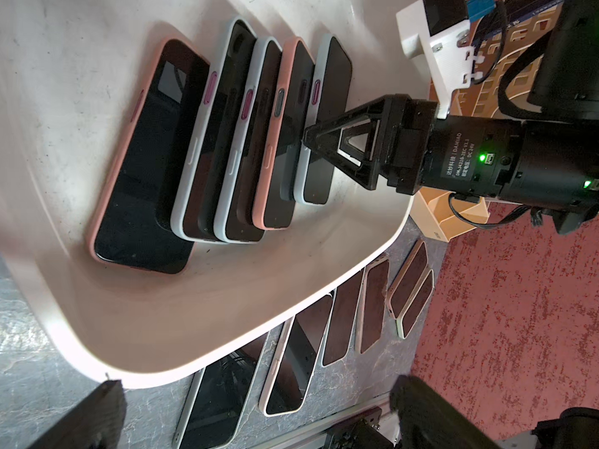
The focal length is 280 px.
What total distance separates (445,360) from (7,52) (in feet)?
3.001

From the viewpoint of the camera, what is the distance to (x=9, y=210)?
0.284 feet

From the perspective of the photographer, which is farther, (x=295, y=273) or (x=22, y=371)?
(x=295, y=273)

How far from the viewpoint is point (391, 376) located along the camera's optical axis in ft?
2.150

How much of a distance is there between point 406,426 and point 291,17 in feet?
0.961

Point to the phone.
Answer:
(329, 111)

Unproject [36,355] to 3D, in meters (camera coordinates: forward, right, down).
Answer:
(0.158, -0.167, 0.078)

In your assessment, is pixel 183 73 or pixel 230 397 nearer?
pixel 183 73

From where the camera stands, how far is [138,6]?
169mm

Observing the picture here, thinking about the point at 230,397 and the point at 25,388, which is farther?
the point at 230,397

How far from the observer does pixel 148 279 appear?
19.5 cm

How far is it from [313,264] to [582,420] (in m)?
0.304

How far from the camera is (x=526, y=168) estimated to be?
0.723 feet

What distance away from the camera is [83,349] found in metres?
0.111

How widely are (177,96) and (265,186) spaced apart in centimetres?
9.0

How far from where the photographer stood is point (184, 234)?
7.52 inches

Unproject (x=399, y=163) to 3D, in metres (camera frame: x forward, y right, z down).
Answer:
(0.237, 0.076, -0.045)

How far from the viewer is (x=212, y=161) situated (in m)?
0.200
